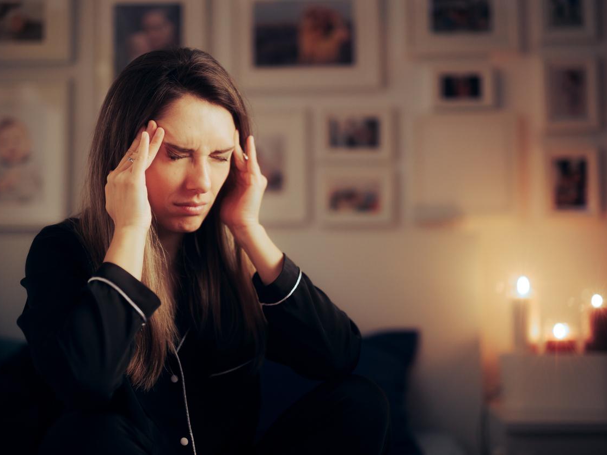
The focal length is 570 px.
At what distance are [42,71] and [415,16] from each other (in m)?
1.58

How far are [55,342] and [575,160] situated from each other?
2.08 m

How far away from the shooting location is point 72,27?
7.87 ft

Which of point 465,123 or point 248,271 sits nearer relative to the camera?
point 248,271

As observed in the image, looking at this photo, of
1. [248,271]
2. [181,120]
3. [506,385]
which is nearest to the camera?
[181,120]

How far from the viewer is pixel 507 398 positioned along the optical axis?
2033 mm

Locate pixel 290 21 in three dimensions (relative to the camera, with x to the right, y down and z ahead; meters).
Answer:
(-0.05, -0.86, 2.38)

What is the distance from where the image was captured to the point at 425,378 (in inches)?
88.1

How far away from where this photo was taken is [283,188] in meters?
2.33

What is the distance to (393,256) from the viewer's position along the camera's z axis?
2.29 meters

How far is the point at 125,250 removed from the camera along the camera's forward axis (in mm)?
1097

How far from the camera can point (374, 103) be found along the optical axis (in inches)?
92.5

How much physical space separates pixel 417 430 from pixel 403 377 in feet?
1.08

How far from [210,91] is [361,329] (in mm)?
1297

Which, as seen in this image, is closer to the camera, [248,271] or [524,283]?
[248,271]

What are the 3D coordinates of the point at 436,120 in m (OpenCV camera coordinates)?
(0.54, -0.44, 2.31)

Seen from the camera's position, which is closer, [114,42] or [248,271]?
[248,271]

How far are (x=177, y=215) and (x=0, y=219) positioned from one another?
144 centimetres

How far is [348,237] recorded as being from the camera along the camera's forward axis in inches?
90.9

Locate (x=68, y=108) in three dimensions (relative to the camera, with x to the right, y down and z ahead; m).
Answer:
(-0.97, -0.49, 2.35)

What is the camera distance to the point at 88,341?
3.27ft

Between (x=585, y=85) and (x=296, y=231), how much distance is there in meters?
1.33

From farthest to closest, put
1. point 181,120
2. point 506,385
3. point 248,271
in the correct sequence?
point 506,385, point 248,271, point 181,120
